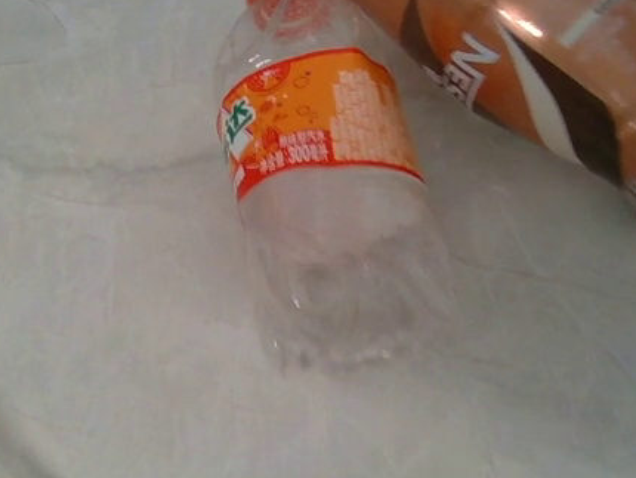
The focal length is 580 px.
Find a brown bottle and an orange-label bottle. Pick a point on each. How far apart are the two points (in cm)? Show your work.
Brown bottle: at (549, 51), depth ~ 15.0 cm
Orange-label bottle: at (329, 200), depth ~ 15.2 cm
Gap across the image ~ 6.9 cm
Depth gap = 15.2 - 15.0 = 0.2 cm
Distance = sqrt(gap across the image**2 + depth gap**2) = sqrt(6.9**2 + 0.2**2) = 6.9 cm
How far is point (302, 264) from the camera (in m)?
0.151
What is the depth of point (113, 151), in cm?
24.6
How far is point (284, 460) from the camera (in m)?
0.197
